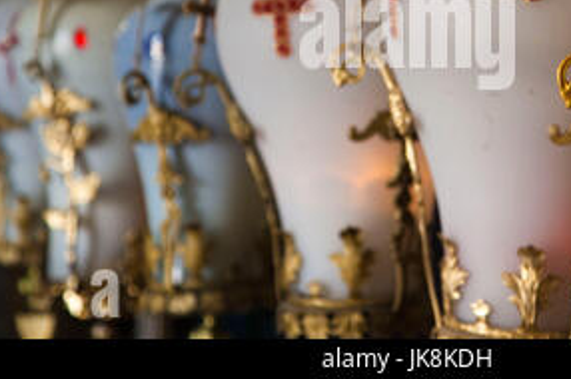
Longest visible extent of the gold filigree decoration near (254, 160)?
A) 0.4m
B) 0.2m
B
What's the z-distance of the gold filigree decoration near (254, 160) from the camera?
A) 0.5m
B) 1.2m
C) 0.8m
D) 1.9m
D
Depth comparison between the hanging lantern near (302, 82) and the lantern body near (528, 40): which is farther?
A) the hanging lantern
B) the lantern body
A
